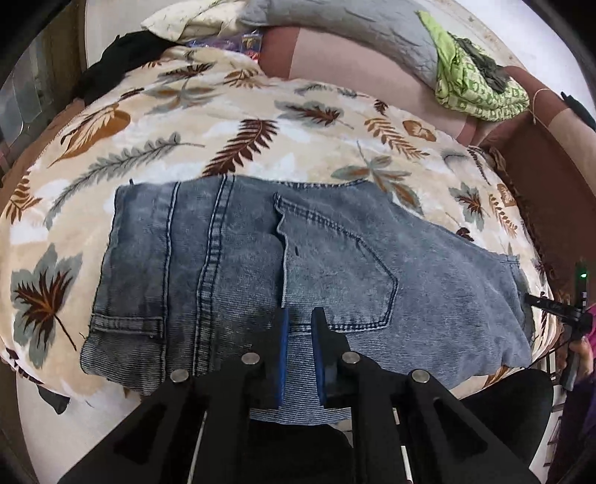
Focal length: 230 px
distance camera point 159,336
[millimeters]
125 mm from the camera.
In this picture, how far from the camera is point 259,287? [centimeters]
About 15.4 cm.
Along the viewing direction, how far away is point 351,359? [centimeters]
That's 7.6 cm.
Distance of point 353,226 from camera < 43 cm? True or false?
true
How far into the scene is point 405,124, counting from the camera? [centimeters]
That's 50.3 cm.
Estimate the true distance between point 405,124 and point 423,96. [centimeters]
17.2 cm or so.
